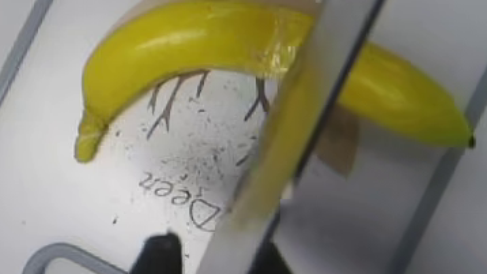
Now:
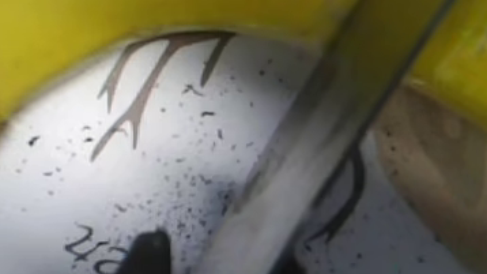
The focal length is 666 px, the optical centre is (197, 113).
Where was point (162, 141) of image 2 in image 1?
[180, 126]
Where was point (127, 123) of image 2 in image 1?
[162, 119]
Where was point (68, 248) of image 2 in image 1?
[141, 184]
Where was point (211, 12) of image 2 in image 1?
[195, 62]
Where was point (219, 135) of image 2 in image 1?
[208, 120]
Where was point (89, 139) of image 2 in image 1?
[145, 129]
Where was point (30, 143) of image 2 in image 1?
[117, 134]
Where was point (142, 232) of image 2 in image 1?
[176, 172]
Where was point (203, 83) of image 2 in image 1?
[197, 96]
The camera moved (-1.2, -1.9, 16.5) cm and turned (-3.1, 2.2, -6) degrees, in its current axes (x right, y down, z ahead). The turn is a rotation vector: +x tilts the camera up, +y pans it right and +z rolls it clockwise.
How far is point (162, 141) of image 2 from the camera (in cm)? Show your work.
In image 1: (180, 126)
Lens distortion: small
Corrected for the turn = (180, 126) rotated by (3.1, -2.2, 6) degrees = (155, 87)
Parallax in y = 87 − 141 = -54 px
Pixels from centre = 87 − 113 = -26 px
Depth = (focal length × move down − pixels from centre × move ahead) / parallax = (666 × (-1.9) − (-26) × 16.5) / (-54) = (-1265.4 − (-429)) / (-54) = -836.4 / (-54) = 15.5 cm
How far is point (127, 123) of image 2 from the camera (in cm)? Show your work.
In image 1: (162, 119)
Lens distortion: small
Corrected for the turn = (162, 119) rotated by (3.1, -2.2, 6) degrees = (138, 78)
Parallax in y = 78 − 123 = -45 px
Pixels from centre = 78 − 113 = -35 px
Depth = (focal length × move down − pixels from centre × move ahead) / parallax = (666 × (-1.9) − (-35) × 16.5) / (-45) = (-1265.4 − (-577.5)) / (-45) = -687.9 / (-45) = 15.3 cm
